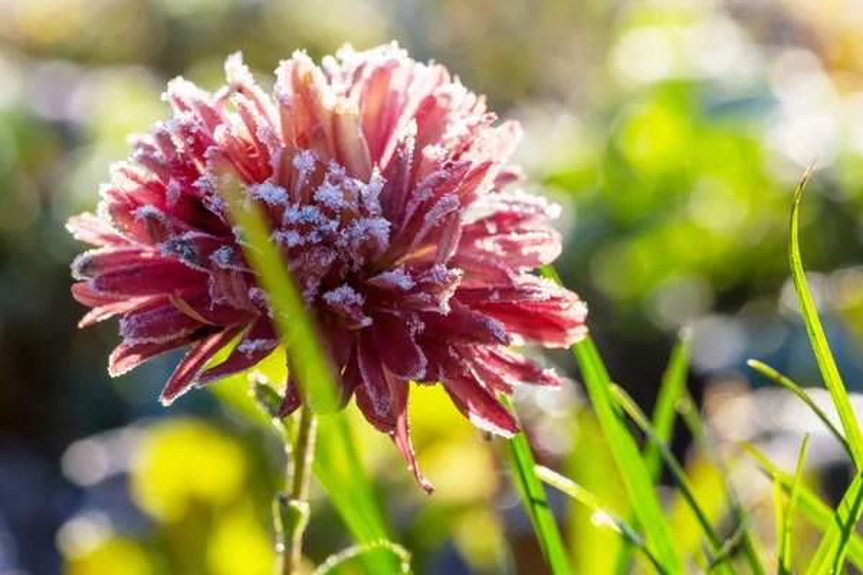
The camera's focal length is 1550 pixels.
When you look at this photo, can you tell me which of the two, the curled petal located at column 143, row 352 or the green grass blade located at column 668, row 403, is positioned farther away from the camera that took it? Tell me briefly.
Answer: My answer is the green grass blade.
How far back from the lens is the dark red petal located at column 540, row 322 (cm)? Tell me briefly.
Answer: About 17.0 centimeters from the camera.
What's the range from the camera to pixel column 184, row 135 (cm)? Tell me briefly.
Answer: It's roughly 16.0 centimeters from the lens.
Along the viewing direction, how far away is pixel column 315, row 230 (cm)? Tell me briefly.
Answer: Around 15.8 centimeters.
